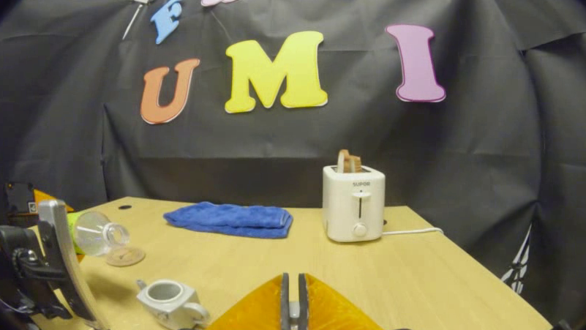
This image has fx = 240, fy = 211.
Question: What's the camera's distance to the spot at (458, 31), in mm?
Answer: 498 mm

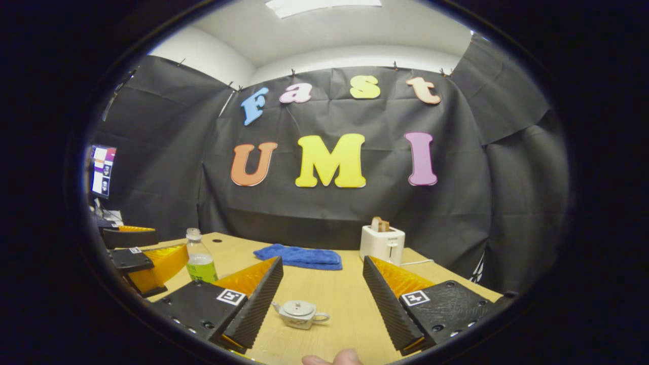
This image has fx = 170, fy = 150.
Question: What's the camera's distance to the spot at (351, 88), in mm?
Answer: 860 mm

